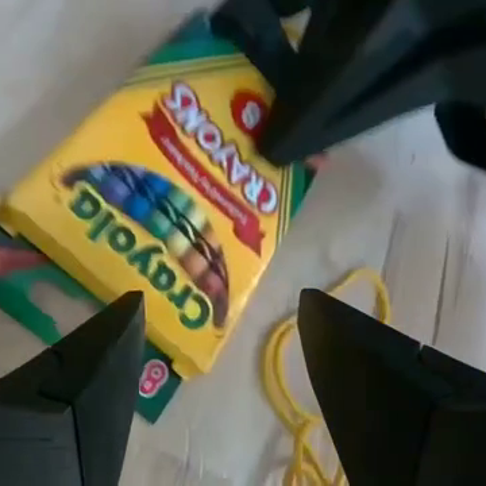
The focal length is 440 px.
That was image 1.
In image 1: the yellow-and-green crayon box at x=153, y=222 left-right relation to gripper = left
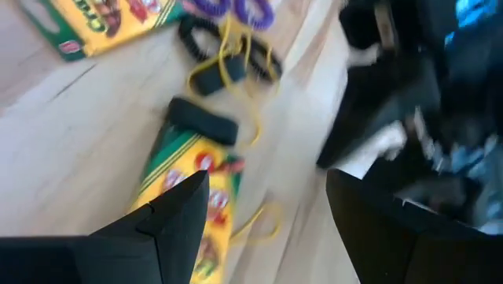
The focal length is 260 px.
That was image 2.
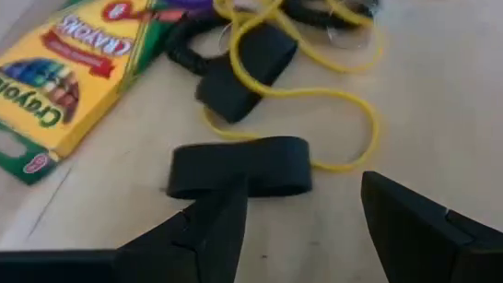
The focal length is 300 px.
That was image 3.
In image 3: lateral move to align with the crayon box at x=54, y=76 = 123mm to the left
